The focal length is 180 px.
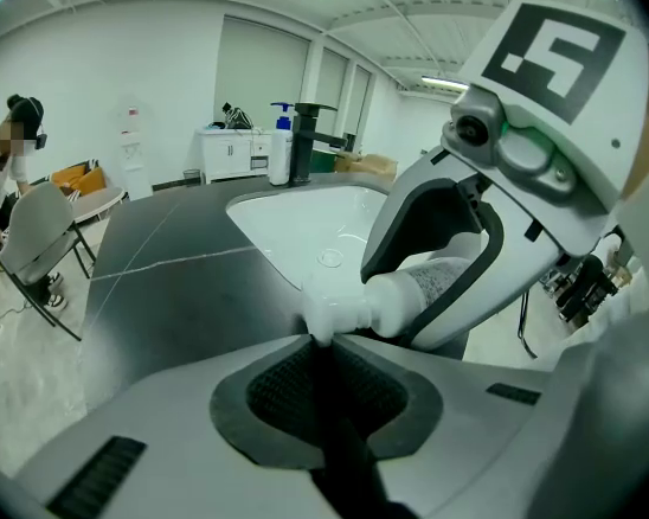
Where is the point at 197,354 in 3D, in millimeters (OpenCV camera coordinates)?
(-83, 64, 96)

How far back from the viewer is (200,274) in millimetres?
147

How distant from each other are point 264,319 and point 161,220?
22.3 cm

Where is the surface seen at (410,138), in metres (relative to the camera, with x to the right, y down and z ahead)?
(2.548, -3.531, 4.319)

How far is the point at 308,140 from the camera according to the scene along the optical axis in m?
0.355

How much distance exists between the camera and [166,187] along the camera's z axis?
1.995 meters

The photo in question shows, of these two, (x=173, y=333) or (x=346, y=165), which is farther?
(x=346, y=165)

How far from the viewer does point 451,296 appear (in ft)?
0.269

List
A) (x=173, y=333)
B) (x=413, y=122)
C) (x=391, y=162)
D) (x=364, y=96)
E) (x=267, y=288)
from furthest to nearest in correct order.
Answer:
(x=413, y=122)
(x=364, y=96)
(x=391, y=162)
(x=267, y=288)
(x=173, y=333)

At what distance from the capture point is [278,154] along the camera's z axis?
33.0 centimetres

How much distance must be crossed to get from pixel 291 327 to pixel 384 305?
6.9 centimetres

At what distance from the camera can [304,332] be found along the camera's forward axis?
4.98 inches

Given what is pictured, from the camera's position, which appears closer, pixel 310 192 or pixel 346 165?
pixel 310 192

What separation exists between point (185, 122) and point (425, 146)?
5.551 meters

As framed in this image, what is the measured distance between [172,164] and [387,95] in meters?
5.306

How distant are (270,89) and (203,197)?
3.459 meters

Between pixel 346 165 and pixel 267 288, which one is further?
pixel 346 165

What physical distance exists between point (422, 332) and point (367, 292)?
5.0cm

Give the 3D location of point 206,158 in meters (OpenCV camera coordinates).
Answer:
(-1.561, -1.330, 1.896)

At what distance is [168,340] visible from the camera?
96 mm

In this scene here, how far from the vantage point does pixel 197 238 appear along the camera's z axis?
18.4 cm

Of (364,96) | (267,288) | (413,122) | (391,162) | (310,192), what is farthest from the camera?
(413,122)

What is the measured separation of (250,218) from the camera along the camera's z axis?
0.303 metres
